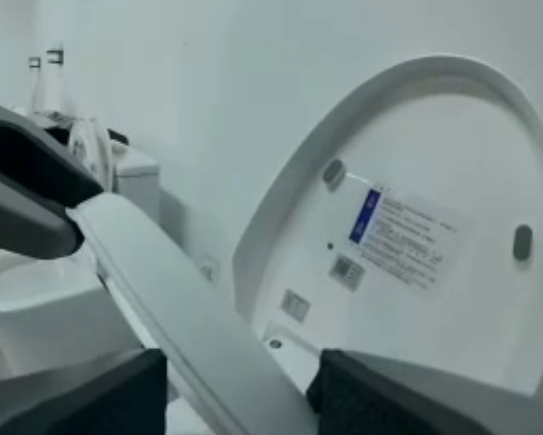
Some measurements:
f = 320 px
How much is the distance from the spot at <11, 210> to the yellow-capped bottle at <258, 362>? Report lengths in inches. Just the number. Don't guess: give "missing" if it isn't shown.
missing
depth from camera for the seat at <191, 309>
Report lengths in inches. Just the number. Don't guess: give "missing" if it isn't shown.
3.9
